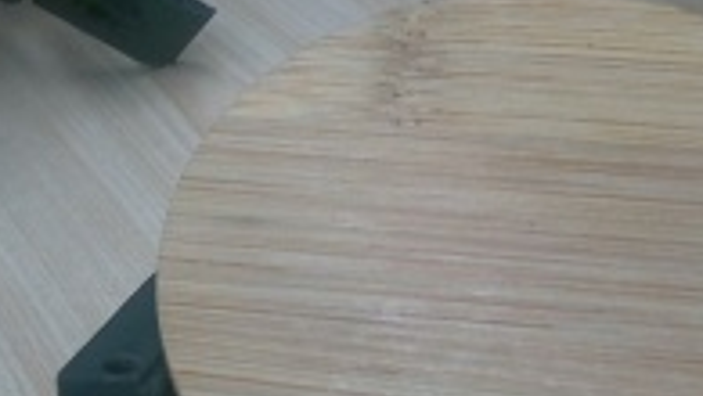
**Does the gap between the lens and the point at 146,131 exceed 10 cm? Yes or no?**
Yes

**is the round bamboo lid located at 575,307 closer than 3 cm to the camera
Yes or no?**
No

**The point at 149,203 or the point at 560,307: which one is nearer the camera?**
point at 560,307

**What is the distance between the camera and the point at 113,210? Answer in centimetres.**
20

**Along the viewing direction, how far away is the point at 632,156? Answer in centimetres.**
8

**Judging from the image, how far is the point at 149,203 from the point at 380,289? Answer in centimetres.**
14

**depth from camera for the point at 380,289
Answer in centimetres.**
7

